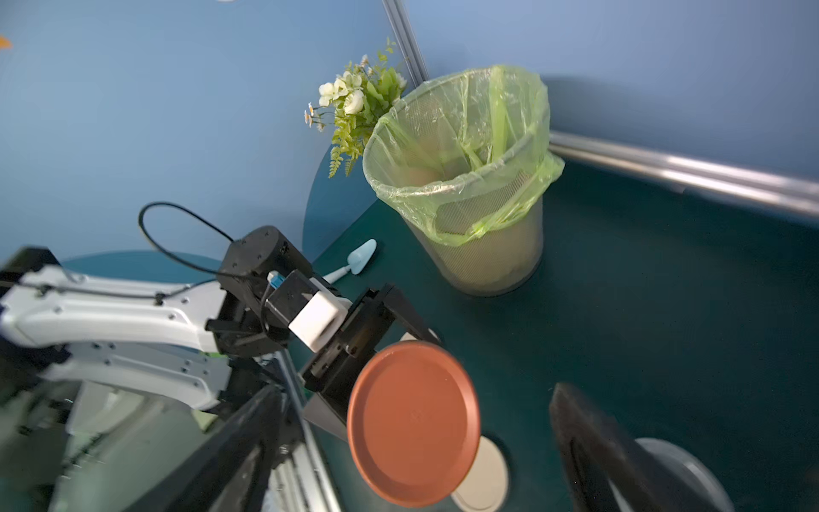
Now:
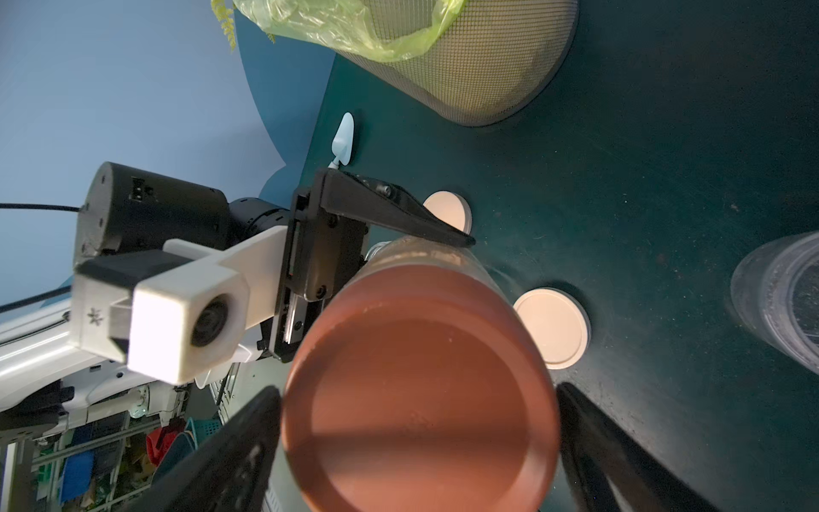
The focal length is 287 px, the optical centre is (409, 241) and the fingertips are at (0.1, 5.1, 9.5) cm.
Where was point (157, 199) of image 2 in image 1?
[288, 256]
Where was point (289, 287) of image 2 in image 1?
[336, 338]
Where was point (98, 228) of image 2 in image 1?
[254, 258]
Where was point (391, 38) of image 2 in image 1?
[441, 231]
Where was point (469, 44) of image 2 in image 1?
[479, 250]
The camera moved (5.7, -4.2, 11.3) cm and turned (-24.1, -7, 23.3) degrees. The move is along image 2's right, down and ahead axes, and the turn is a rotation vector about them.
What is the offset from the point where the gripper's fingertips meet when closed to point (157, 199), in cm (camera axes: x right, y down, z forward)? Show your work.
Match in image 1: (288, 256)
Lens distortion: small
Without the rotation = (288, 256) rotated by (24.1, 7, -23.3) degrees = (315, 177)
Shift in x = 315 - 157 = 158 px
Pixels from centre = 315 - 409 = -94 px
Depth = (focal length * move right - pixels from centre * move ahead) / shift = (287 * 5.7 - (-94) * 11.3) / 158 = (1635.9 - (-1062.2)) / 158 = 2698.1 / 158 = 17.1 cm
Right of the camera ≈ -15.0 cm
Down from the camera ≈ -2.3 cm
From the fingertips = (right, down, depth) - fingertips = (-15.0, -2.3, 17.1) - (0.1, 5.1, 9.5) = (-15.1, -7.4, 7.6) cm
Between the fingers? no
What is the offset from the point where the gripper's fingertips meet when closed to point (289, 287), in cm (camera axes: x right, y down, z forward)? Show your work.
Match in image 1: (336, 338)
Lens distortion: small
Without the rotation = (336, 338) rotated by (24.1, 7, -23.3) degrees = (393, 228)
Shift in x = 393 - 289 = 104 px
Pixels from centre = 393 - 409 = -16 px
Depth = (focal length * move right - pixels from centre * move ahead) / shift = (287 * 5.7 - (-16) * 11.3) / 104 = (1635.9 - (-180.8)) / 104 = 1816.7 / 104 = 17.5 cm
Right of the camera ≈ -7.3 cm
Down from the camera ≈ 2.6 cm
From the fingertips = (right, down, depth) - fingertips = (-7.3, 2.6, 17.5) - (0.1, 5.1, 9.5) = (-7.4, -2.5, 8.0) cm
Between the fingers? no
